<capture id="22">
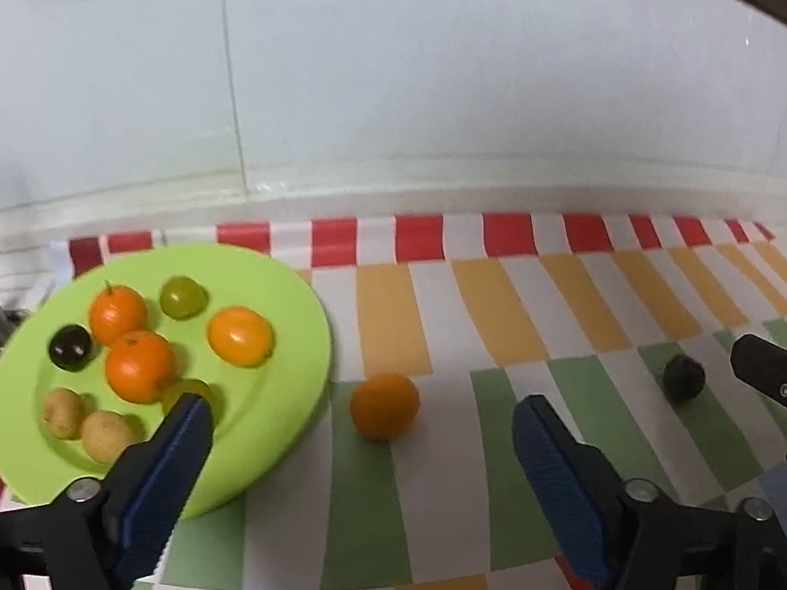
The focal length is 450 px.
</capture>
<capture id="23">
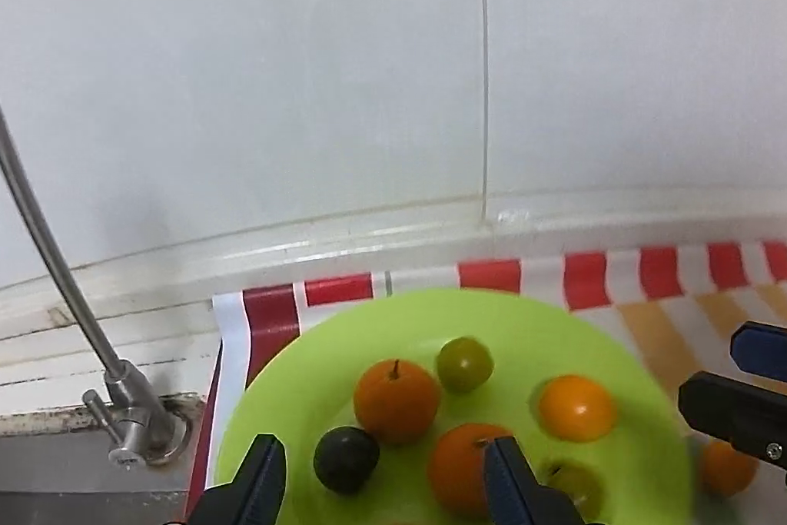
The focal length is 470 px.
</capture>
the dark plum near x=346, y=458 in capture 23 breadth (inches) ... 1
